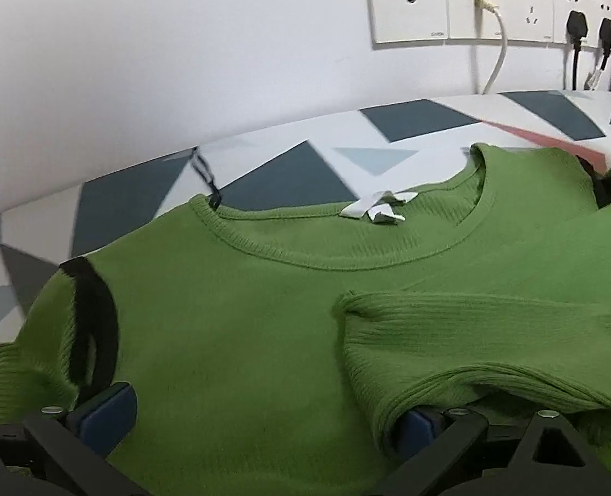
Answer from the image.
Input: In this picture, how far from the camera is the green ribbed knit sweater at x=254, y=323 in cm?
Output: 18.6 cm, roughly.
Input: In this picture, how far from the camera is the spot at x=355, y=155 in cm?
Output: 31.4 cm, roughly.
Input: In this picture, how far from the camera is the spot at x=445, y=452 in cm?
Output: 7.6 cm, roughly.
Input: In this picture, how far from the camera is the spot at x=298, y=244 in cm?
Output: 23.2 cm, roughly.
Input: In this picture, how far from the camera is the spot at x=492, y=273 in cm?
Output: 19.3 cm, roughly.
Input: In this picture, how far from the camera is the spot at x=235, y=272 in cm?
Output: 21.5 cm, roughly.
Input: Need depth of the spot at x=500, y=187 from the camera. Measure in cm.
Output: About 24.5 cm.
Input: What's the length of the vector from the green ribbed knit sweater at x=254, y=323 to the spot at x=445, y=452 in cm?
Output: Straight line: 12.3 cm.
